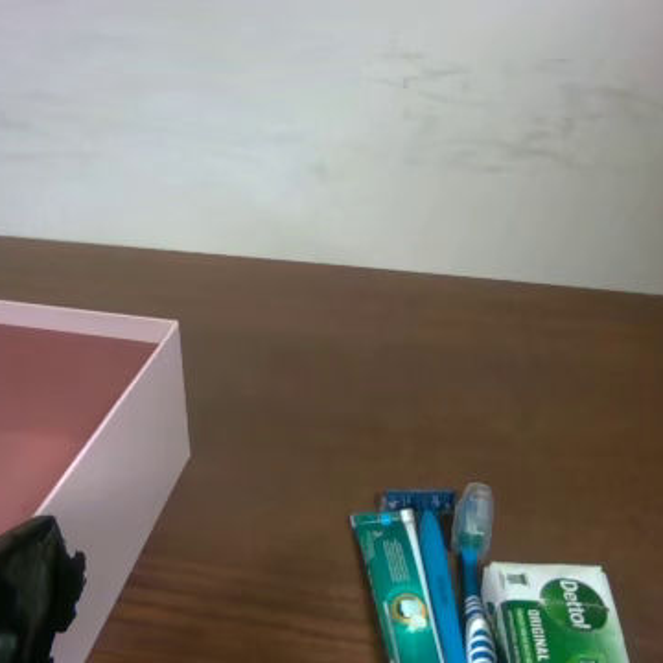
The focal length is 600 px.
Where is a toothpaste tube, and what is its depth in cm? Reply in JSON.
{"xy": [385, 531], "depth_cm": 30.6}
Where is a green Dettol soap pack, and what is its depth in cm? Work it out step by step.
Location: (549, 599)
Opposite edges: (488, 612), (616, 612)
Apparent size = 616 - 488 = 128 px
Physical size ≈ 5.2 cm
Depth = focal length · physical size / apparent size = 600 · 5.2 / 128 = 24.4 cm
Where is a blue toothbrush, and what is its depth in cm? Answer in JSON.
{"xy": [476, 507], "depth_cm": 30.6}
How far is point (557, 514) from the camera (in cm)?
33.9
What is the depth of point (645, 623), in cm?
28.0
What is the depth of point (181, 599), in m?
0.274
